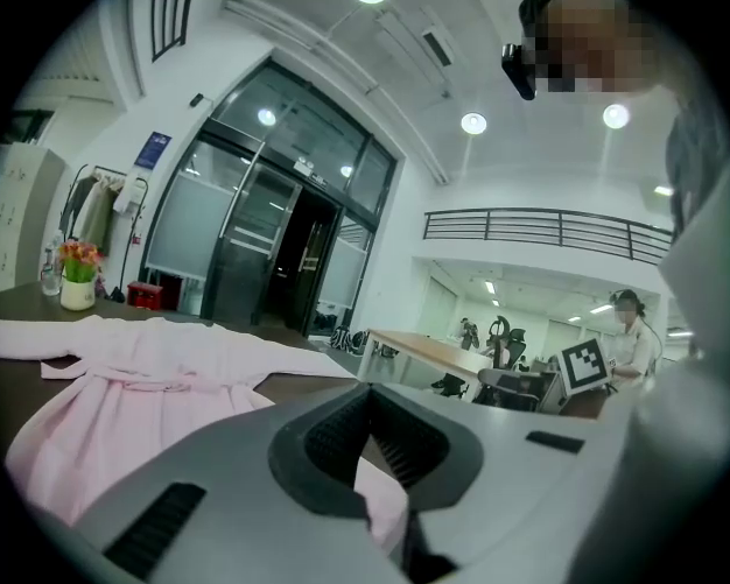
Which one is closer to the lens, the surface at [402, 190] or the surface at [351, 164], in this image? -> The surface at [351, 164].
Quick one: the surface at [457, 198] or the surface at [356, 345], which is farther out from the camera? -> The surface at [457, 198].
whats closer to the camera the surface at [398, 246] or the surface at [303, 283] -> The surface at [303, 283].
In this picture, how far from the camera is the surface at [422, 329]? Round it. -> 5.4 meters.
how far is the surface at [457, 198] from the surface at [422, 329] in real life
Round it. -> 3.9 meters.
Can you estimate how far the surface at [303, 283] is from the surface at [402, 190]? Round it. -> 3.0 meters.
